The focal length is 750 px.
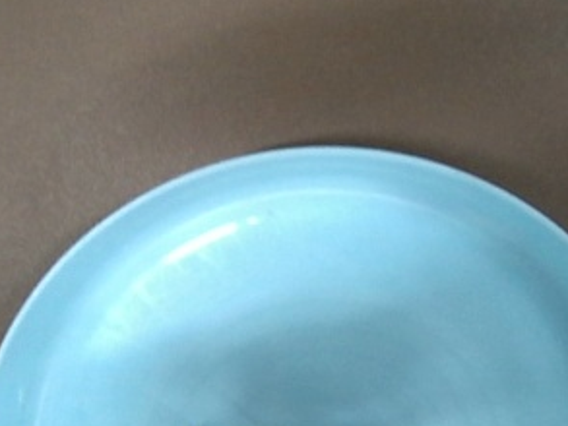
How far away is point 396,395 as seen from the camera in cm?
19.6

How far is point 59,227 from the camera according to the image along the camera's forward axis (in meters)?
0.202

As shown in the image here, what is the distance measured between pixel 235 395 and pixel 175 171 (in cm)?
6.2

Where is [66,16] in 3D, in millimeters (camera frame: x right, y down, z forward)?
(-55, -50, 197)

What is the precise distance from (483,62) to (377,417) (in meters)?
0.097

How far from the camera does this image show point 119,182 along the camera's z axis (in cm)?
20.0

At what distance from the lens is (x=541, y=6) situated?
0.192m

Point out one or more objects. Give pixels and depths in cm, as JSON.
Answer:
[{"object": "blue plate", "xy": [313, 200], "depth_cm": 18.6}]

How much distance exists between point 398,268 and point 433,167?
2.8 centimetres

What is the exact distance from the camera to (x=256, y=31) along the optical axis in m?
0.195

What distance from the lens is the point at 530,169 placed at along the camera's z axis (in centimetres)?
19.6

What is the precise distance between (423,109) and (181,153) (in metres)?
0.064

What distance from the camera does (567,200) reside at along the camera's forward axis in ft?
0.646

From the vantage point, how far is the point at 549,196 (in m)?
0.197

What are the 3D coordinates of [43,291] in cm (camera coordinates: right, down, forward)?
(-5.9, 2.0, 18.5)
